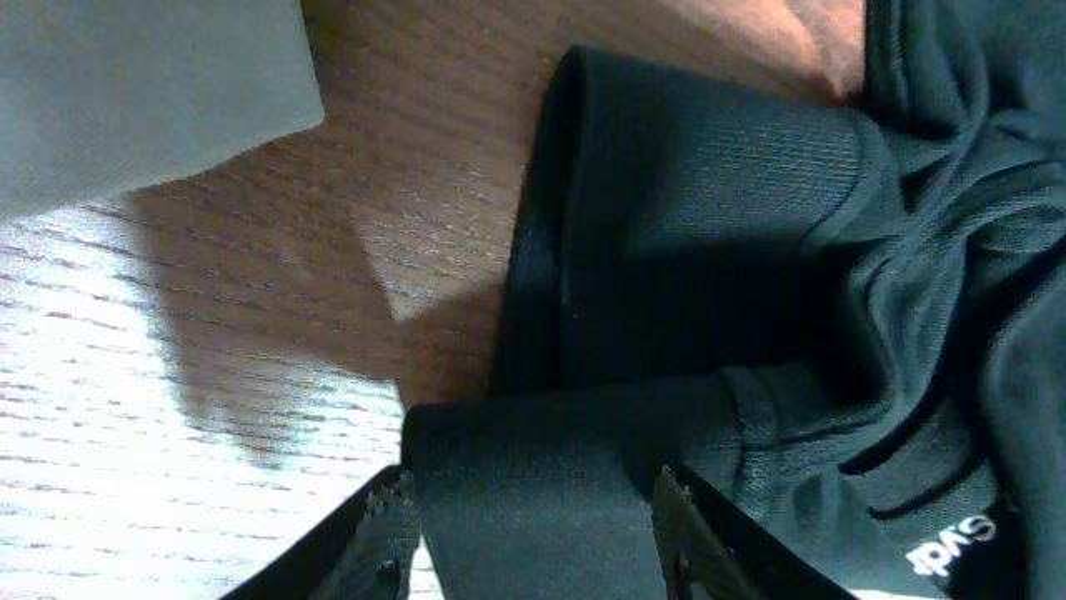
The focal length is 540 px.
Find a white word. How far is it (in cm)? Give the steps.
Pixel: (930, 557)
Opposite edges: (915, 572), (991, 522)
Apparent span = sqrt((991 - 915)^2 + (572 - 522)^2) = 91 px
True span ≈ 2.4 cm
Depth = focal length * true span / apparent span = 540 * 2.4 / 91 = 14.2 cm
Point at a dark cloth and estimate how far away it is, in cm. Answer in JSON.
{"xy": [783, 327], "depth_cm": 12.5}
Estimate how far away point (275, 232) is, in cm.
9.2
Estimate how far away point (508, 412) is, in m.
0.101
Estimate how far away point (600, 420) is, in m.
0.100
